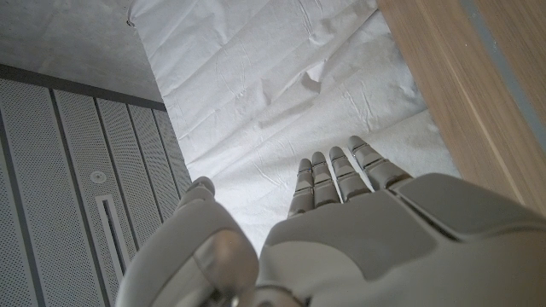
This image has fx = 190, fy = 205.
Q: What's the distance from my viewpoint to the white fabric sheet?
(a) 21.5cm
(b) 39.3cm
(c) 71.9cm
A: c
